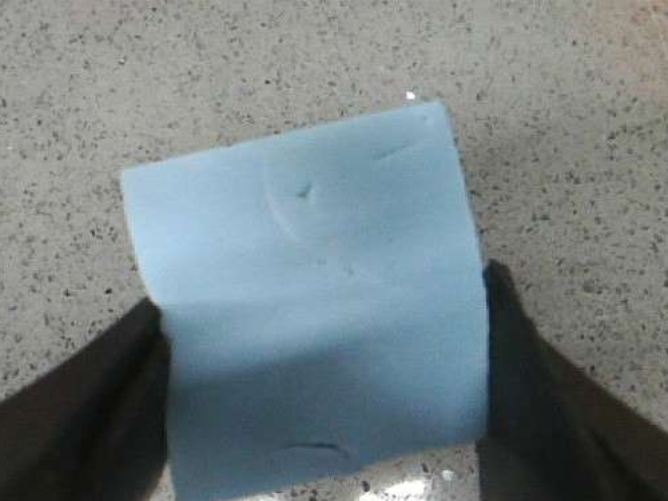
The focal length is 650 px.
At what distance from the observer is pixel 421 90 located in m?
0.25

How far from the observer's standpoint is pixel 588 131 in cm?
24.5

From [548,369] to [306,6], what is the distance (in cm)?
20.0

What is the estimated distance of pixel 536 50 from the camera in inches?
9.87

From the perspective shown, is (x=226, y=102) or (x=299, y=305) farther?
(x=226, y=102)

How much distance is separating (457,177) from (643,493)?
2.24 inches

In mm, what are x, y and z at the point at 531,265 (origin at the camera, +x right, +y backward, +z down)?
(71, -236, 5)

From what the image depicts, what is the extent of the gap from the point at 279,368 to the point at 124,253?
14.1 centimetres

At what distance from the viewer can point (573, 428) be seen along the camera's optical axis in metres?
0.08

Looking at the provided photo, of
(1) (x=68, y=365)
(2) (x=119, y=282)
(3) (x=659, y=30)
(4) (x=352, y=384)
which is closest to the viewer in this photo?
(1) (x=68, y=365)

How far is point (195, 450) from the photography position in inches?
4.40

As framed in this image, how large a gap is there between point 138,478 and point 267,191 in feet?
0.16

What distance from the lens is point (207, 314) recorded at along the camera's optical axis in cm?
10.7

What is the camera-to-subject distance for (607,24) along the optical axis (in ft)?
0.83

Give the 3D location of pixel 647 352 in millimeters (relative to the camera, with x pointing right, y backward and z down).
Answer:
(109, -231, 35)

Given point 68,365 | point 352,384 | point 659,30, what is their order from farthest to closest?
1. point 659,30
2. point 352,384
3. point 68,365

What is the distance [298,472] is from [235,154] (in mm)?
55

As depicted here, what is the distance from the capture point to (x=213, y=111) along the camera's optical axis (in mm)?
243

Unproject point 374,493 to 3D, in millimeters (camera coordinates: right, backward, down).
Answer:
(13, -222, 79)

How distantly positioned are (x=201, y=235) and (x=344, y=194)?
2.5 cm

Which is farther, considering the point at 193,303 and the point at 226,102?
the point at 226,102

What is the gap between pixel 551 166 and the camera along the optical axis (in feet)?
0.80

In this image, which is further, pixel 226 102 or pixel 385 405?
pixel 226 102
